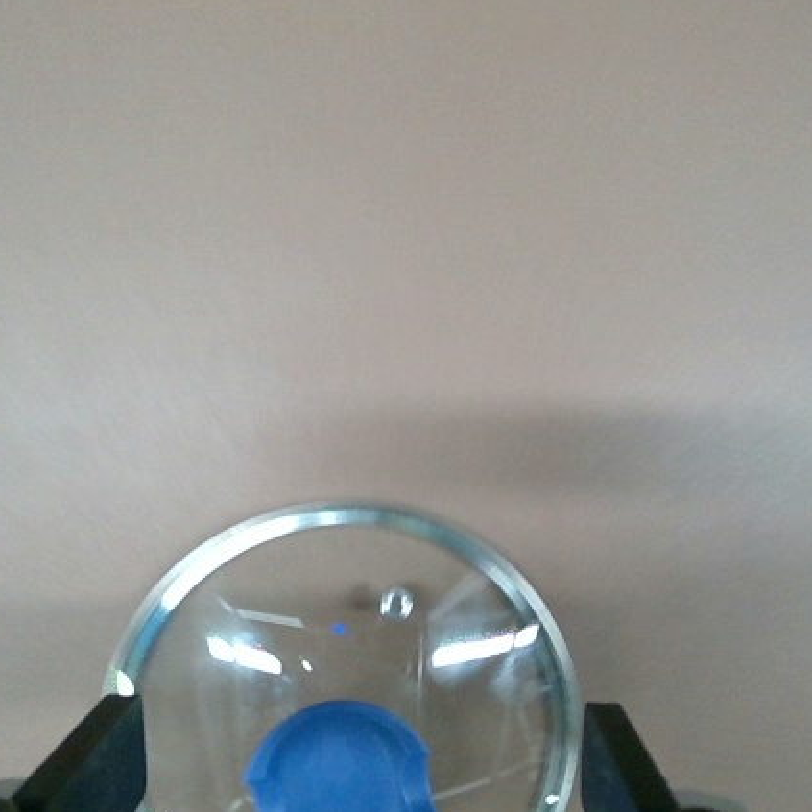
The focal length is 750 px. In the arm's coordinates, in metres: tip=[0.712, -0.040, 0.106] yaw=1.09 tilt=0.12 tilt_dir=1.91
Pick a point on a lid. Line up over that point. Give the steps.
Lid: pixel (352, 676)
Going straight down, the gripper lands at: (359, 634)
Error right in the image ≈ -0.003 m
Error up in the image ≈ -0.016 m
Image right, in the arm's axes = (cos(yaw), sin(yaw)) = (cos(1.09), sin(1.09)) = (0.462, 0.887)
Image up, in the arm's axes = (-sin(yaw), cos(yaw)) = (-0.887, 0.462)
Move = error right × image right + error up × image up = -0.003 × (0.462, 0.887) + (-0.016) × (-0.887, 0.462) = (0.013, -0.010) m
New position = tip + move = (0.712, -0.040) + (0.013, -0.010) = (0.725, -0.050) m
Distance to move = √(0.013² + (-0.010)²) = 0.016 m
Already lined up (within 0.02 m)? 0.016 < 0.02, so yes
